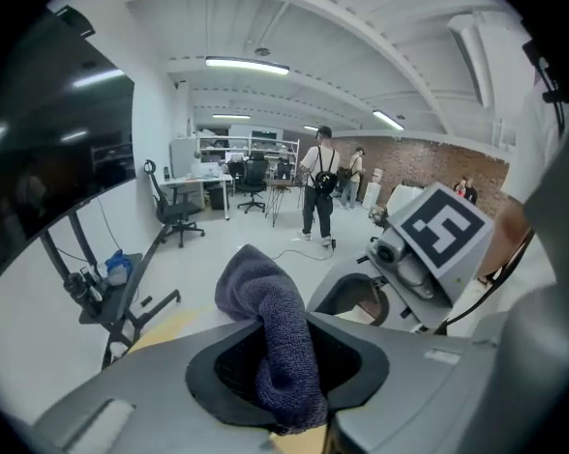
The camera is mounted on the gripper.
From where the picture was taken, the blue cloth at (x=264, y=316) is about 0.085 metres away.
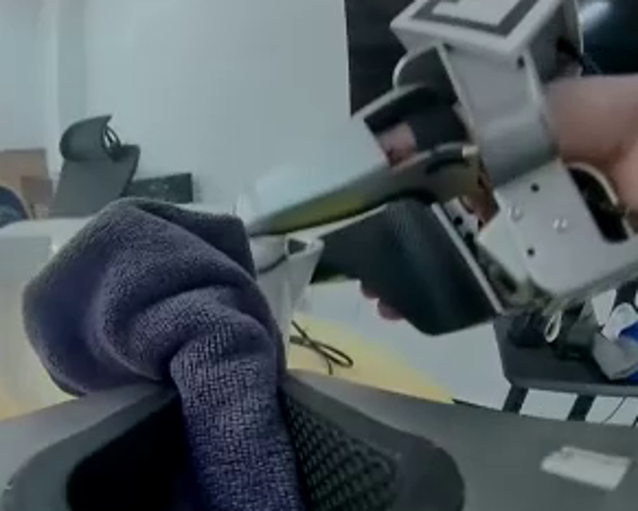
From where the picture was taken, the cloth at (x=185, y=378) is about 0.088 metres away.
